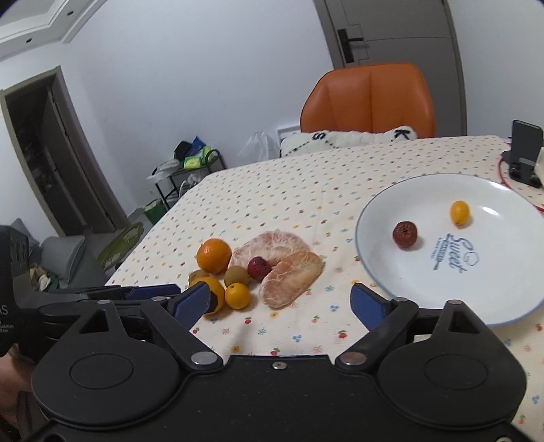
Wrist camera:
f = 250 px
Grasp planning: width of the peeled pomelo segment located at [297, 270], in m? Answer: about 0.04 m
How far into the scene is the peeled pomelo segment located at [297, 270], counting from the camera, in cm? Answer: about 24 cm
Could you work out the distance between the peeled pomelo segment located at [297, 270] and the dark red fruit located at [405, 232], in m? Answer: about 0.11 m
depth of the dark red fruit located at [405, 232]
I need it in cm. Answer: about 22 cm
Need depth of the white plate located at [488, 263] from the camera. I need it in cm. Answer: about 18 cm
